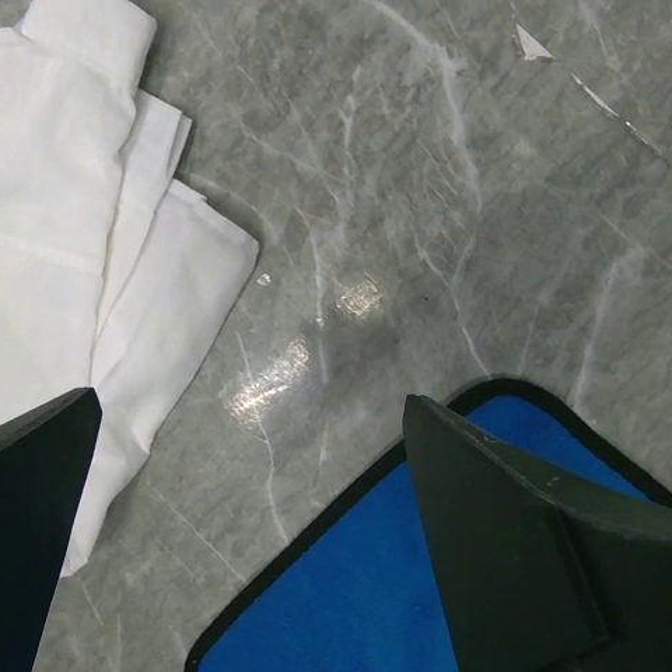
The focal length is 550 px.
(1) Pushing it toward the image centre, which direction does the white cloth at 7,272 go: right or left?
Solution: right
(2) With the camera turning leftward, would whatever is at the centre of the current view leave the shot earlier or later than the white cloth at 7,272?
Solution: earlier
